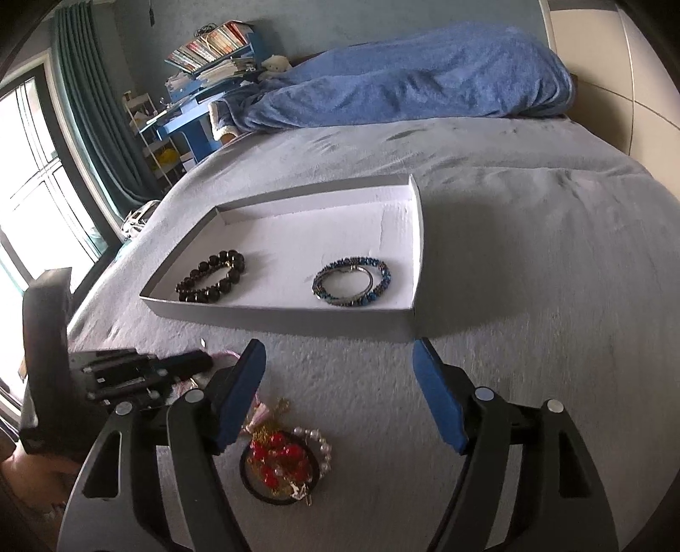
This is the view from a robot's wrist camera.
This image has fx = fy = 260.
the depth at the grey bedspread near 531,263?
7.2 in
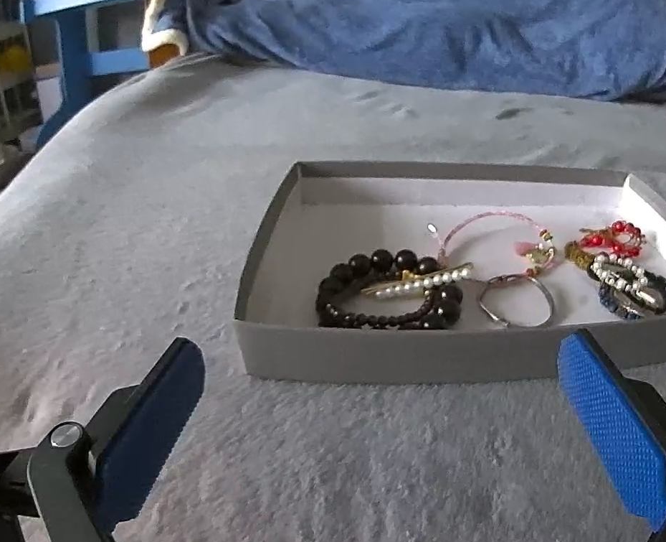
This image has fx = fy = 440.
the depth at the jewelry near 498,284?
10.1 in
